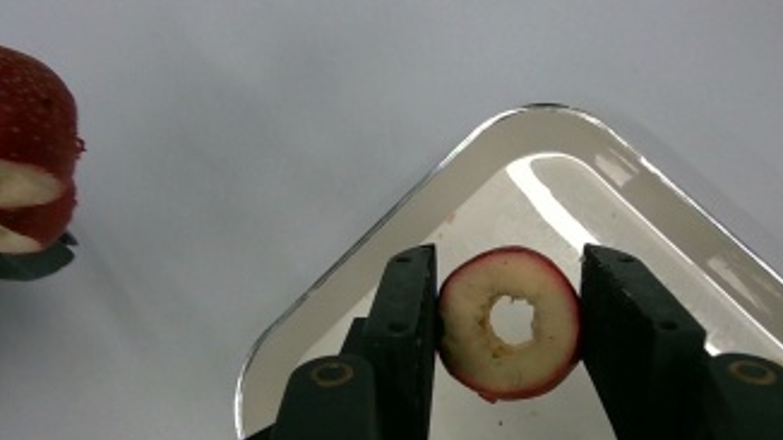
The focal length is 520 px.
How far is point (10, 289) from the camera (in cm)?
22.3
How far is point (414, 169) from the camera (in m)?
0.188
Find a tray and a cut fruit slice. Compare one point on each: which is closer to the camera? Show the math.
Tray: at (546, 186), depth: about 17.2 cm
Cut fruit slice: at (505, 369), depth: about 8.2 cm
Comparison: 8.2 < 17.2
Answer: cut fruit slice
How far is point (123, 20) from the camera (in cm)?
24.0
